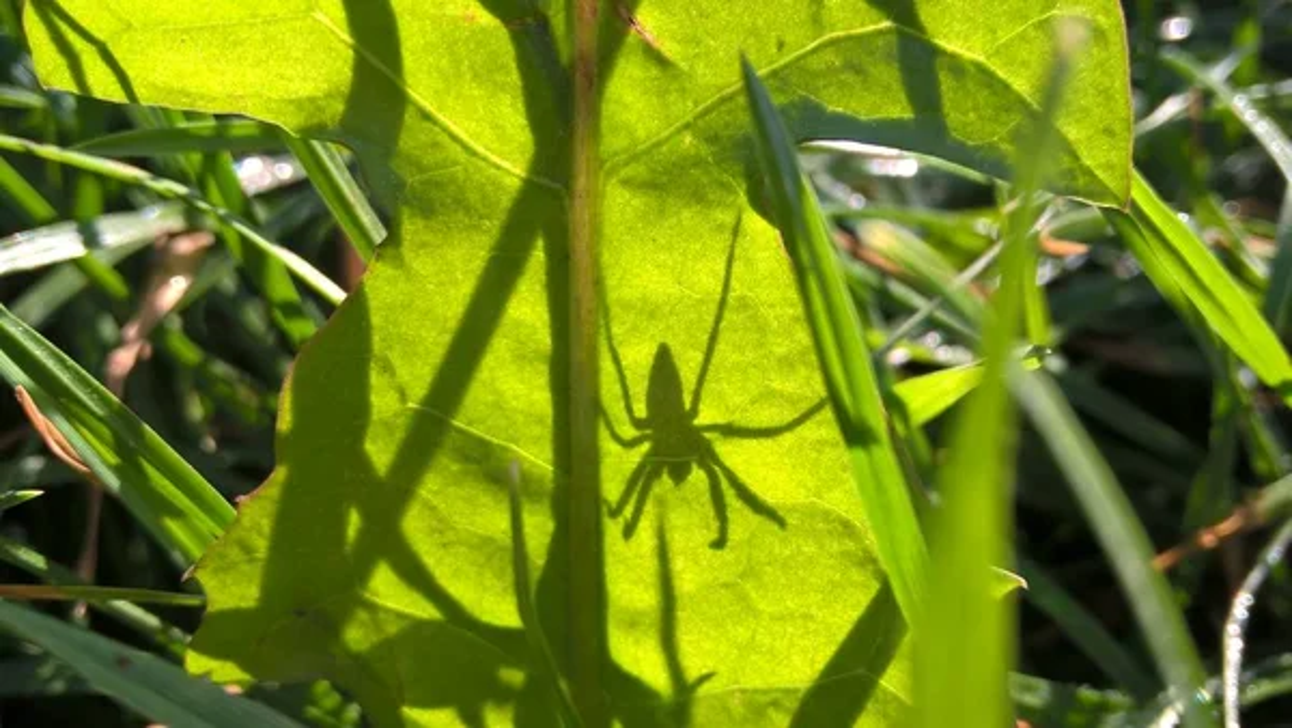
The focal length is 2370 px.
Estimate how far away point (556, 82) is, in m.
0.19
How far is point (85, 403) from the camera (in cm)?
20.5
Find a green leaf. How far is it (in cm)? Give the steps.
Position in the image: (840, 356)
Edges: (746, 63), (914, 619)
Size in the image = sqrt((914 - 746)^2 + (619 - 63)^2) = 581 px
True size ≈ 4.3 cm
Depth = focal length * true size / size in the image = 2370 * 4.3 / 581 = 17.5 cm
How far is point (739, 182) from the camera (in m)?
0.19
